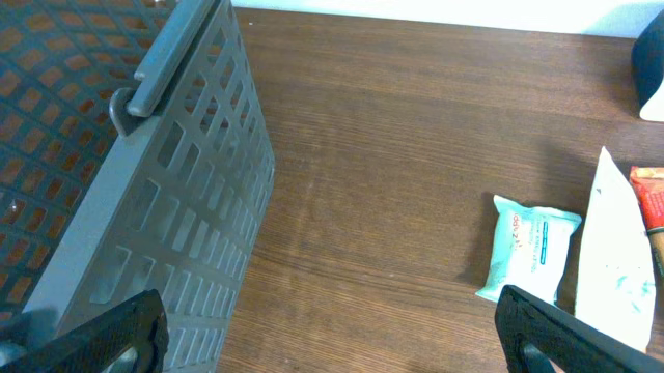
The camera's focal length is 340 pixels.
(1) Along the approach axis only, how far from the fingertips to the grey plastic basket located at (x=162, y=232) (m)?
Solution: Looks like 0.081 meters.
(2) Determine the left-right offset of the teal packet located at (x=535, y=229) from the fingertips. Give it in m.
Solution: Just about 0.206 meters right.
(3) Relative to the gripper, how far over to the left or right is the grey plastic basket located at (x=162, y=232) (m)?
Solution: Around 0.091 meters left.
(4) Compute the distance along the gripper's forward axis from the finger tips to the teal packet located at (x=535, y=229). Give it in m.
Solution: Close to 0.216 meters.
